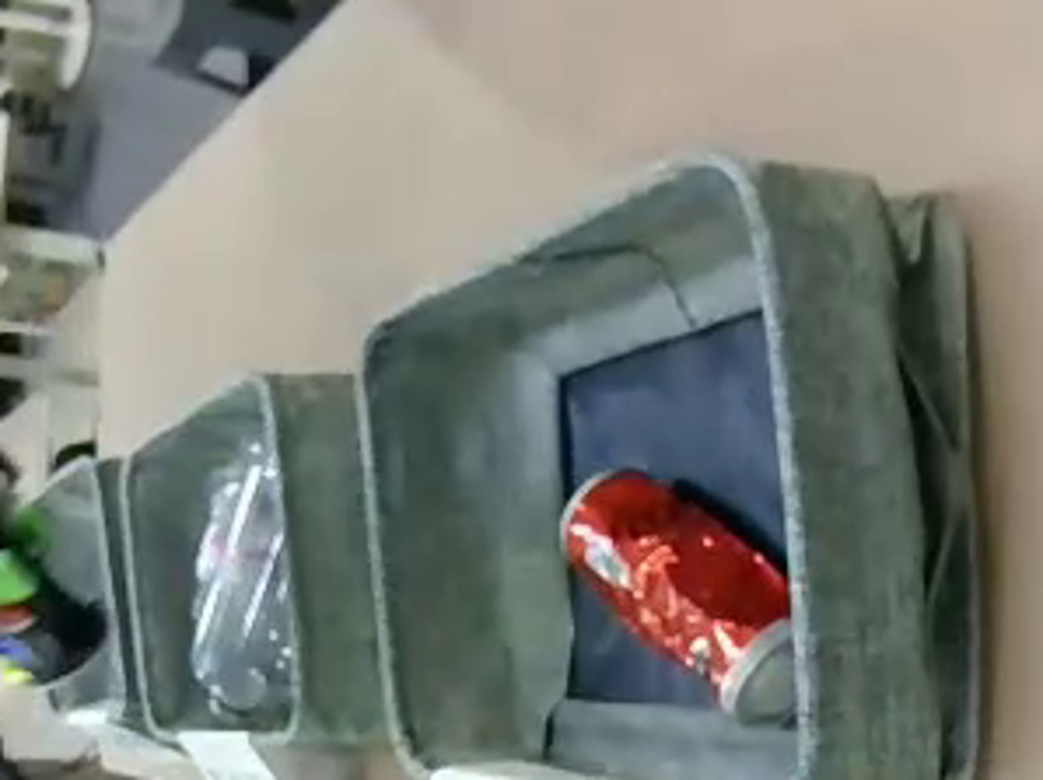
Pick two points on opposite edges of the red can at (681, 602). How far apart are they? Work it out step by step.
Physical span ~ 5.7 cm
Opposite edges: (647, 642), (739, 537)
Span in the image = sqrt((739 - 647)**2 + (642 - 537)**2) = 140 px
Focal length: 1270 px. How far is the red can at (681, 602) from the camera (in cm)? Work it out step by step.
Distance = focal length * physical span / span in the image = 1270 * 5.7 / 140 = 51.7 cm
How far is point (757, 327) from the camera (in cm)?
50.8
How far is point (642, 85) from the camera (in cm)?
58.5
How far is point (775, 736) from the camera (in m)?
0.49
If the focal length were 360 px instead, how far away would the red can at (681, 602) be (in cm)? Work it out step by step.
Distance = focal length * physical span / span in the image = 360 * 5.7 / 140 = 14.7 cm
